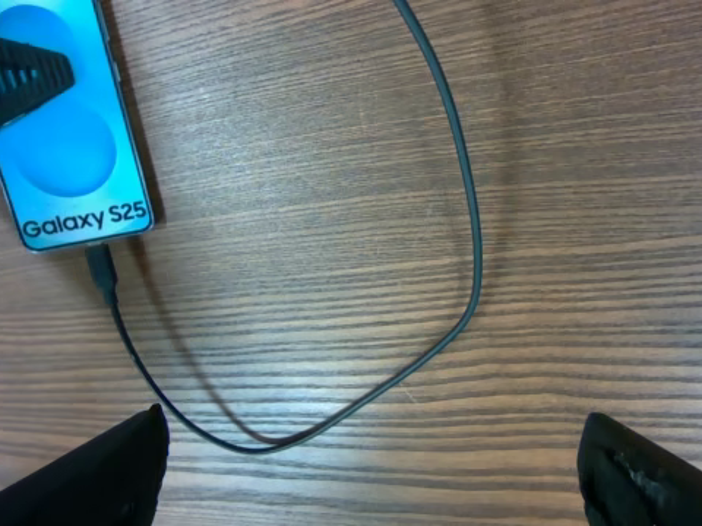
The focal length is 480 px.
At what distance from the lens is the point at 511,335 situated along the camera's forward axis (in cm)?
22.2

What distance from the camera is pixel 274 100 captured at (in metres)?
0.231

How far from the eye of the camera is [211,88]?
0.241 meters

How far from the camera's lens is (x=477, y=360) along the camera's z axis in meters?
0.231

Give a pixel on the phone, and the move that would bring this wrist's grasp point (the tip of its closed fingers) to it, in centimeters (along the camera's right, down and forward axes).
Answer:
(63, 124), offset (-15.5, -10.7, 15.9)

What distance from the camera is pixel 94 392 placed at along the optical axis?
32.5cm

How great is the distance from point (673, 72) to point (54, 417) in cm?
41.8

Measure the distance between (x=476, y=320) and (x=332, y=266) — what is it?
7.6cm

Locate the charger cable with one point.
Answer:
(473, 219)

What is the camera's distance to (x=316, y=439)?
10.81 inches

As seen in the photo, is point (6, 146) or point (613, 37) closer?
point (613, 37)

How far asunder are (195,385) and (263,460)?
63mm

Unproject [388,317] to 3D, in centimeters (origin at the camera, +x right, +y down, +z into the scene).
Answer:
(1.9, 2.8, 24.0)

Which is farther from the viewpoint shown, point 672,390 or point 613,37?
point 672,390

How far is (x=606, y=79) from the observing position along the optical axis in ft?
0.601

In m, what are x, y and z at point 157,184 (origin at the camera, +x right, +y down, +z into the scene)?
(-0.106, -0.043, 0.266)

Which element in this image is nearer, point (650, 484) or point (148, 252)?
point (650, 484)

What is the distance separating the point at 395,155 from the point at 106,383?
9.66 inches

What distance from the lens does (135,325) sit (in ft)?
0.975
